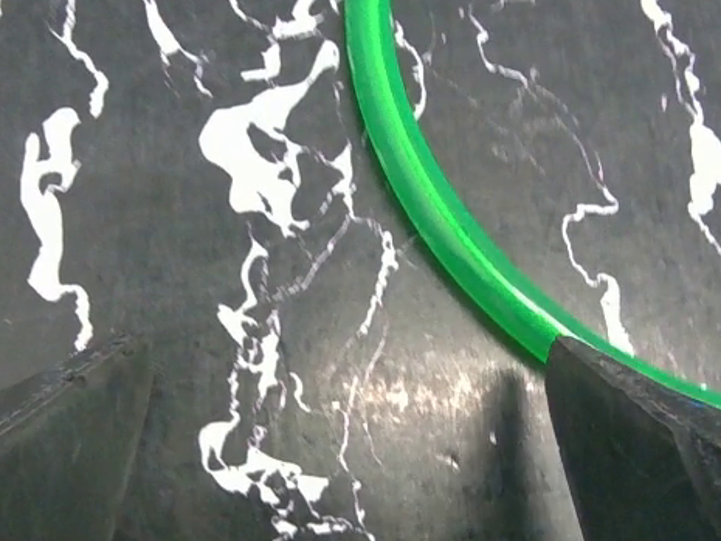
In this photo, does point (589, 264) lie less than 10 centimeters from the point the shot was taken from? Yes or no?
No.
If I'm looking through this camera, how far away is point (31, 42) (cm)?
About 18.4 centimeters.
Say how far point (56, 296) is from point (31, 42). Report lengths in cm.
About 7.5 centimeters.
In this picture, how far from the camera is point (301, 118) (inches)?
About 7.2 inches.
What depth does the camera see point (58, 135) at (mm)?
About 176 millimeters.
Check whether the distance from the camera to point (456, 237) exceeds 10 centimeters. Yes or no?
Yes.
